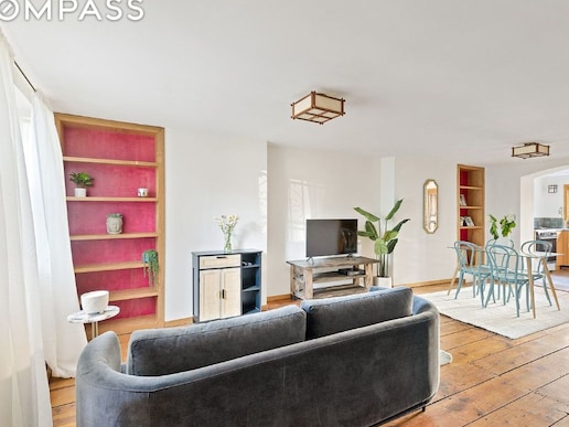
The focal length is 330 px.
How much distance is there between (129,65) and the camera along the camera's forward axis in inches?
87.8

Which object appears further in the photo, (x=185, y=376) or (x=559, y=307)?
(x=559, y=307)

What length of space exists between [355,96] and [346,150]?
2614 mm

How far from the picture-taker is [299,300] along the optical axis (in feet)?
16.5

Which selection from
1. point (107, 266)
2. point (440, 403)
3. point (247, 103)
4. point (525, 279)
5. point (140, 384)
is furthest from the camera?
point (525, 279)

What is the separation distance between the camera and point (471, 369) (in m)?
2.85

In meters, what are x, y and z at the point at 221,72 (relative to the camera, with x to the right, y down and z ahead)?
(-0.43, -0.97, 2.30)

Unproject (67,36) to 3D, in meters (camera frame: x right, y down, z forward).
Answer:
(-1.18, -0.96, 1.87)

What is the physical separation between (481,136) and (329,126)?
199 cm

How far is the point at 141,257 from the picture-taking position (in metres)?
4.00

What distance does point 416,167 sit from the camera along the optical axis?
19.8 ft

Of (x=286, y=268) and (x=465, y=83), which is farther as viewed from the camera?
(x=286, y=268)

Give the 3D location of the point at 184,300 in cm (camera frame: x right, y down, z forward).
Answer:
(-119, 105, 408)

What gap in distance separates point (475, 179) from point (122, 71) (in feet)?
22.9

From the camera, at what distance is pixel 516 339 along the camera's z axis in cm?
347

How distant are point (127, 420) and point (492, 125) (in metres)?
4.03

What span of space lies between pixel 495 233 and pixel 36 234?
6926 mm

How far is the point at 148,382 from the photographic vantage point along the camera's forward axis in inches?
54.8

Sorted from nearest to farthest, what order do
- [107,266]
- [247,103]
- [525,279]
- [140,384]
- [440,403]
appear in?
[140,384] → [440,403] → [247,103] → [107,266] → [525,279]

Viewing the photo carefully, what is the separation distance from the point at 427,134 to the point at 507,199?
3.73 meters

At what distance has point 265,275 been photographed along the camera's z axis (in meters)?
4.65

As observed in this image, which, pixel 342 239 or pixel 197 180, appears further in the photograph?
pixel 342 239

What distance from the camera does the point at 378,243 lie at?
5.38 meters
